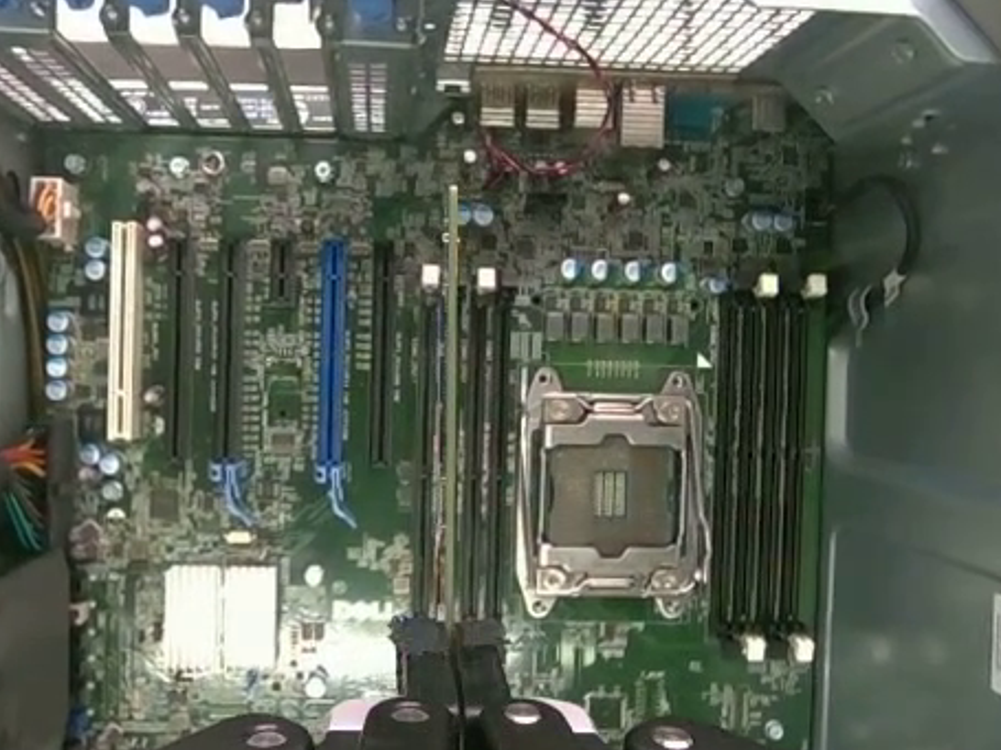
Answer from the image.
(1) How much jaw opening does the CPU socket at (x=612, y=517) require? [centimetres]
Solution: 7.6 centimetres
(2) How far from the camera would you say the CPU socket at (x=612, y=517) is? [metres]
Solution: 0.358 metres
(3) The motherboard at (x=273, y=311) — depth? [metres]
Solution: 0.353 metres
